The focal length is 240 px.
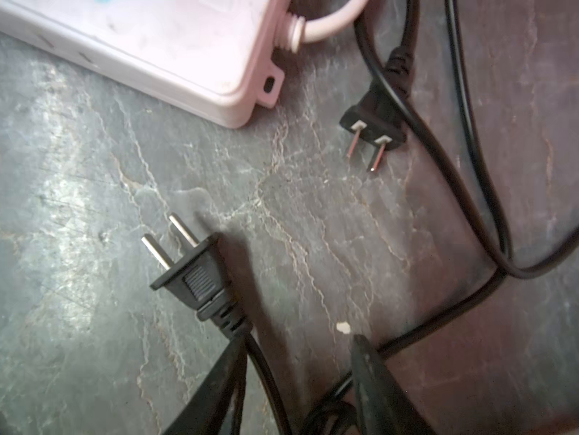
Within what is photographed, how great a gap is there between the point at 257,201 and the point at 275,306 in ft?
0.151

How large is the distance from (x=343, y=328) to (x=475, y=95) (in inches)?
5.18

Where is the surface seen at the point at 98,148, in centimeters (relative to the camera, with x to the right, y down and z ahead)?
(-7.7, -2.6, 10.2)

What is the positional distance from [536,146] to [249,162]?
0.515ft

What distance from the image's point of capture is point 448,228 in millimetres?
124

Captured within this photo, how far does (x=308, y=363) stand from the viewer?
4.59 inches

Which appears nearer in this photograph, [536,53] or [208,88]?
[208,88]

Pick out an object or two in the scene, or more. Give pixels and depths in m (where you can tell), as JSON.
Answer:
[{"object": "black cord", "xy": [266, 376]}, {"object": "grey table", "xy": [50, 169], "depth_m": 0.100}]

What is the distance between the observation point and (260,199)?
0.364ft

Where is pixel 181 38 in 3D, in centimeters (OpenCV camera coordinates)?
(-3.3, -5.1, 7.6)

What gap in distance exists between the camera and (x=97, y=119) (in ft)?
0.331

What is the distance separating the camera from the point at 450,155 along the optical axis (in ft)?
0.402

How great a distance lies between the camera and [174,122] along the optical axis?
105 millimetres

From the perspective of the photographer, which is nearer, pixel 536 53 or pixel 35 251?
pixel 35 251

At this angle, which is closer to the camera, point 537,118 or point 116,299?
point 116,299

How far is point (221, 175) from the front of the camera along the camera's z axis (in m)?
0.108

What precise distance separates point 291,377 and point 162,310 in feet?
0.213

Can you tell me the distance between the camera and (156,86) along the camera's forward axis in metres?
0.086
